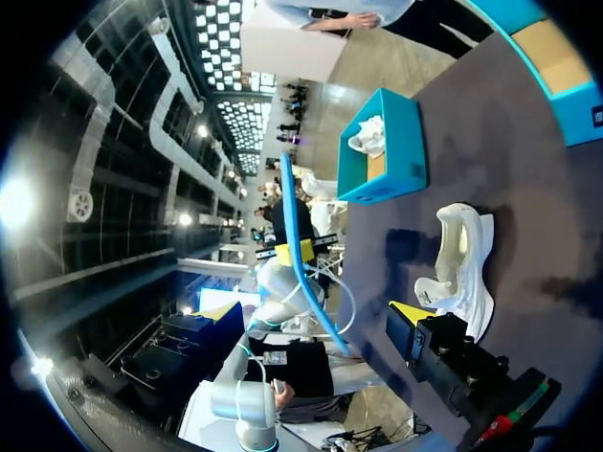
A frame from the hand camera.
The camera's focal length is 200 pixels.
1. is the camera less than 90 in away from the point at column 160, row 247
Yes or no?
No.
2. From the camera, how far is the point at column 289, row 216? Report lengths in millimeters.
178 mm.
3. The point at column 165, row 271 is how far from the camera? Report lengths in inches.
210.5 in.
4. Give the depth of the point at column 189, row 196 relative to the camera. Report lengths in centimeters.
643.6 cm.
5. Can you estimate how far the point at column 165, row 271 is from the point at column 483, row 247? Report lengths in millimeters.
7134 mm.
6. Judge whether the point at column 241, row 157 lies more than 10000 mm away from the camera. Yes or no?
No.
